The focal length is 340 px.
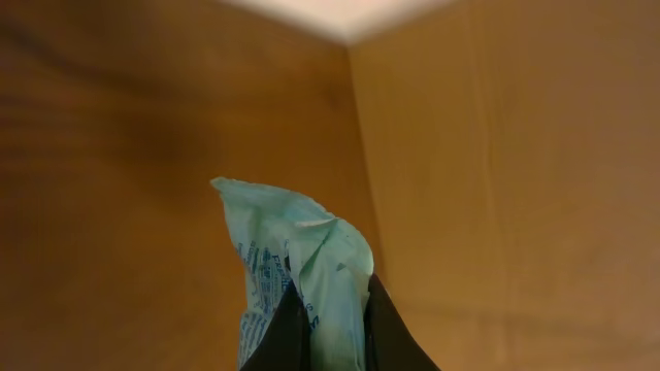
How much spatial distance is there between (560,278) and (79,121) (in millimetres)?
470

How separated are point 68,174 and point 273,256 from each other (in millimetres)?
170

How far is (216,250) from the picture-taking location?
27.3 cm

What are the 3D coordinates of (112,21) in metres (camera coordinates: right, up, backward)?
(-0.147, 0.112, -0.227)

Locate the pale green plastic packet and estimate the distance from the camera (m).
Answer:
(297, 262), 0.090 m

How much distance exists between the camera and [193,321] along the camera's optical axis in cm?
25.1

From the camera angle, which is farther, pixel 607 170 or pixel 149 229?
pixel 607 170

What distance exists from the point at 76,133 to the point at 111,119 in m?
0.02

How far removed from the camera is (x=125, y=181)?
0.734ft

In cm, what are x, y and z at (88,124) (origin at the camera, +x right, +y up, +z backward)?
(-15.1, 3.8, -21.0)

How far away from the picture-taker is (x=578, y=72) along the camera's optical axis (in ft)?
1.06

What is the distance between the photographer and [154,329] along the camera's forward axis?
0.752 feet

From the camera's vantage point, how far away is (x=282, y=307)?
0.07m

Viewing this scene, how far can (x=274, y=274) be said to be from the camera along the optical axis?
4.09 inches

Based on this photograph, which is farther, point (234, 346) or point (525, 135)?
point (525, 135)

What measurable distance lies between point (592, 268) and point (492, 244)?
0.322ft

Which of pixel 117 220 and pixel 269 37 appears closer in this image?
pixel 117 220

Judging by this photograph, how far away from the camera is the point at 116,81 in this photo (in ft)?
0.74
